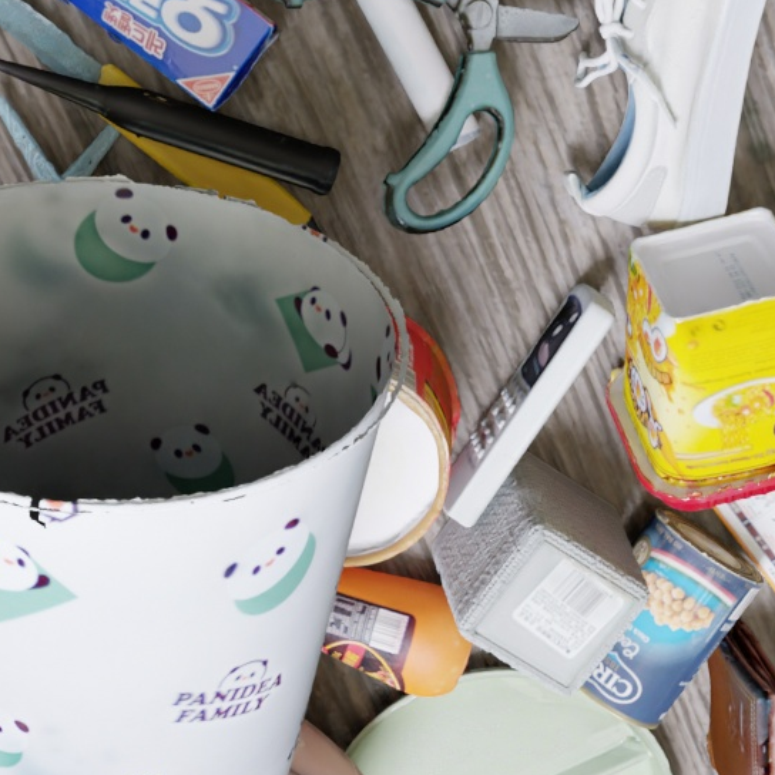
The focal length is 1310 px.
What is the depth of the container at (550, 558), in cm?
74.1
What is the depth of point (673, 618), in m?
0.736
